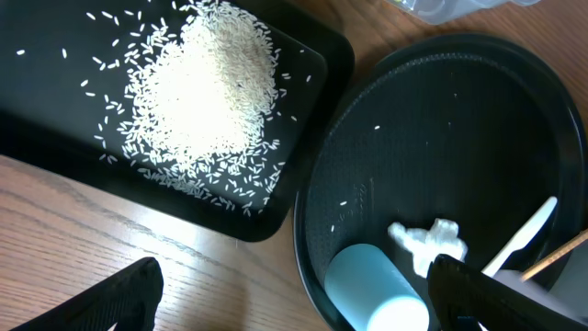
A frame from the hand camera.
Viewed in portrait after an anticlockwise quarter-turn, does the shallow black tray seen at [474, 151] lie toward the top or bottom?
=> top
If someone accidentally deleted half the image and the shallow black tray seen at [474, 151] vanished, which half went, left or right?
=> right
